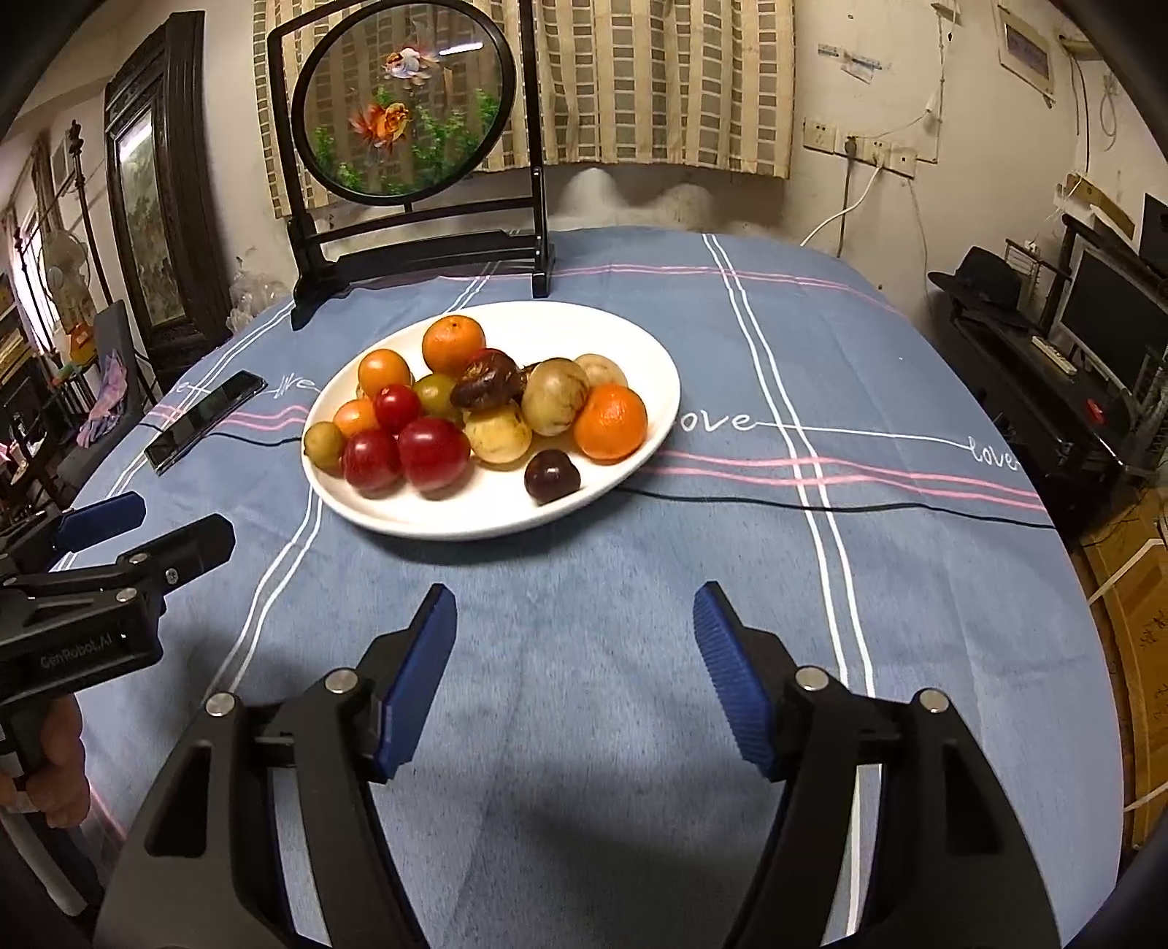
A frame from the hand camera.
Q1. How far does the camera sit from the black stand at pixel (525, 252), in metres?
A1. 0.505 m

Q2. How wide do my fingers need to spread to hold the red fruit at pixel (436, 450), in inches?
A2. 1.5 in

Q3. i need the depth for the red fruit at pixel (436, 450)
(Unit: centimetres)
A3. 23.3 cm

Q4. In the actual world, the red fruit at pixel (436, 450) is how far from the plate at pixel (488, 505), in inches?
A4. 1.7 in

